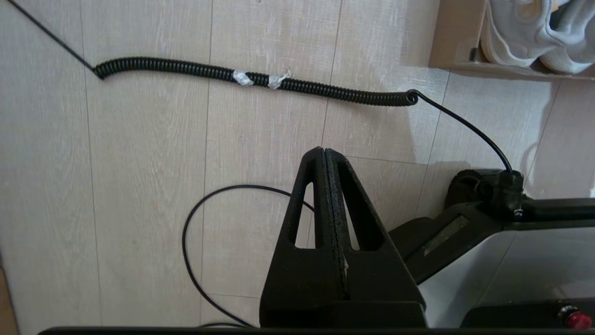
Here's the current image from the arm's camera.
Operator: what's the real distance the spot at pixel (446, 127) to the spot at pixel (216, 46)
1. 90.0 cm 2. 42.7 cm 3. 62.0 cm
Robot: 2
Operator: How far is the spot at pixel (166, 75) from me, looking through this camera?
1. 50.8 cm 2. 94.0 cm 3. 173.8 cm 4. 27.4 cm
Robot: 1
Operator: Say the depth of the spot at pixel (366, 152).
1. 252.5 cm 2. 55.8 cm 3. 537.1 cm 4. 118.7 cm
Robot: 2
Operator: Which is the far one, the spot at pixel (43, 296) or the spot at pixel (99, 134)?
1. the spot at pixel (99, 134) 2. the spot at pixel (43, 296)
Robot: 2
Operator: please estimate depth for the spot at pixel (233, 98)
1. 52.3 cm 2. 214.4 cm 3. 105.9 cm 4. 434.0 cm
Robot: 1
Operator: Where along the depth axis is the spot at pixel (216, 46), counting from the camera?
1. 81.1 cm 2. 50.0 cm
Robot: 2
